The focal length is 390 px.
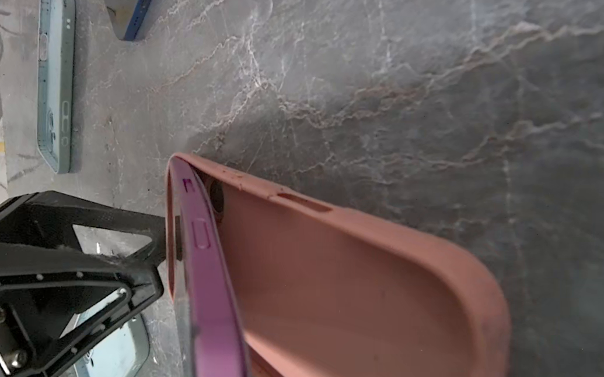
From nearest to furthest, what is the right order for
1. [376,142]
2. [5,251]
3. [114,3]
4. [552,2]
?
[552,2]
[376,142]
[5,251]
[114,3]

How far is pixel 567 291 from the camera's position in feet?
0.31

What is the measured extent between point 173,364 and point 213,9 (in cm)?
18.2

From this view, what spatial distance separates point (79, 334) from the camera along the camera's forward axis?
154 millimetres

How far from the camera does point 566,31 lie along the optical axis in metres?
0.09

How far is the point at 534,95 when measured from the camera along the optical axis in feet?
0.31

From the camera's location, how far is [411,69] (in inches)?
4.42

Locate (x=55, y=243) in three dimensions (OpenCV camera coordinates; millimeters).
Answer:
(-133, 28, 191)

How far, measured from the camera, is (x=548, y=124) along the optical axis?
9.5 centimetres

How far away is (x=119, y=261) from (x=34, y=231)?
7.1cm

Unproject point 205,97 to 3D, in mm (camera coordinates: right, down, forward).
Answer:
(-44, -39, 175)

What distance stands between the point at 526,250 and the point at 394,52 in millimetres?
55

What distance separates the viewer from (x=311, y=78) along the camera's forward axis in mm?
134

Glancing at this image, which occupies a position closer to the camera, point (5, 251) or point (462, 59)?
point (462, 59)

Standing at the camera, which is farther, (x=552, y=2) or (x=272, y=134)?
(x=272, y=134)

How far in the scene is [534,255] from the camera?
0.10 m
